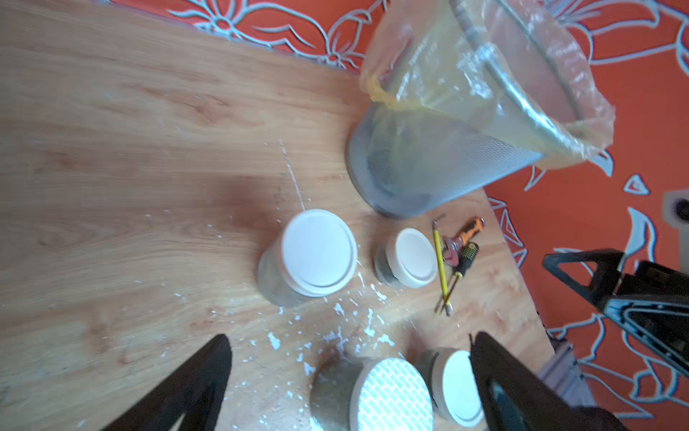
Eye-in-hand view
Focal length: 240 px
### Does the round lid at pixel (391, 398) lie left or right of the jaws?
right

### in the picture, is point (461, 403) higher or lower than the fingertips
lower

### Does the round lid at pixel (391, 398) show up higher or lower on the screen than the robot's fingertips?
lower

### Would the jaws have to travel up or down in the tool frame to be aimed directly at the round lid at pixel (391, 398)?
down

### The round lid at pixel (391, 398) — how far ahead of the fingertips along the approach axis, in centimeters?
about 6.1 cm

